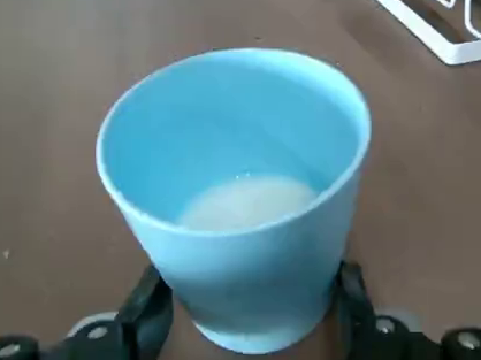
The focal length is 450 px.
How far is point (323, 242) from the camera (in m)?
0.111
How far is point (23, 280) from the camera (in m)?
0.185
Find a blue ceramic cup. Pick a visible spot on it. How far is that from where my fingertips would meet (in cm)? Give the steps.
Where the fingertips would meet: at (256, 278), depth: about 15.6 cm
Blue ceramic cup: at (236, 193), depth: about 16.4 cm
Forward = object depth - fingertip depth = 16.4 - 15.6 = 0.8 cm
Right of the fingertips: about -0.8 cm
Down from the fingertips: about -2.9 cm
Total distance = sqrt(forward^2 + right^2 + down^2) = sqrt(0.8^2 + (-0.8)^2 + (-2.9)^2) = 3.1 cm
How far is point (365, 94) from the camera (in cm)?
27.0
